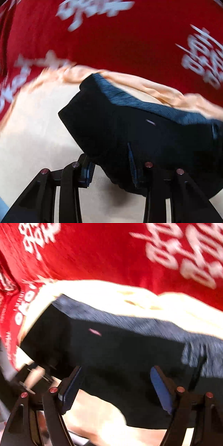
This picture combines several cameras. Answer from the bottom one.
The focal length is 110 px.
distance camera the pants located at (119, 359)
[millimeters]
224
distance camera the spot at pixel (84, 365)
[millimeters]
247
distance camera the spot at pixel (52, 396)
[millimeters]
65
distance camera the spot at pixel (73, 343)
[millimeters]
272
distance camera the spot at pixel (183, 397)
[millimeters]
56
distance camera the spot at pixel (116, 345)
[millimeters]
232
